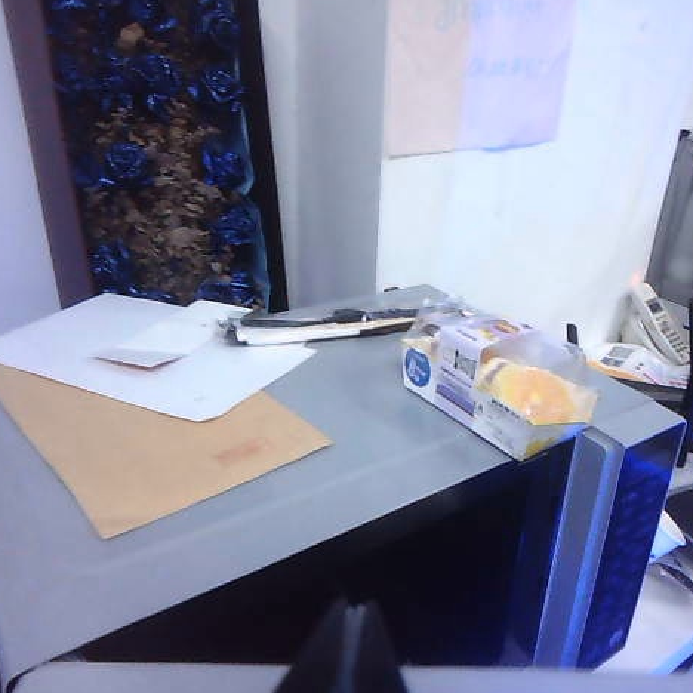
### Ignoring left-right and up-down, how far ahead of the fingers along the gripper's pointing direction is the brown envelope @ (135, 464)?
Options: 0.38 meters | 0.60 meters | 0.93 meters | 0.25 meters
0.25 meters

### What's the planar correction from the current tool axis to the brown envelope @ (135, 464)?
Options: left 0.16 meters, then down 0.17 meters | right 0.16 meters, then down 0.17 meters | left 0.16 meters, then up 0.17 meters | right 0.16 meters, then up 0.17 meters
left 0.16 meters, then down 0.17 meters

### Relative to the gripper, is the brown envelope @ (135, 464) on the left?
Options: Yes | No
Yes

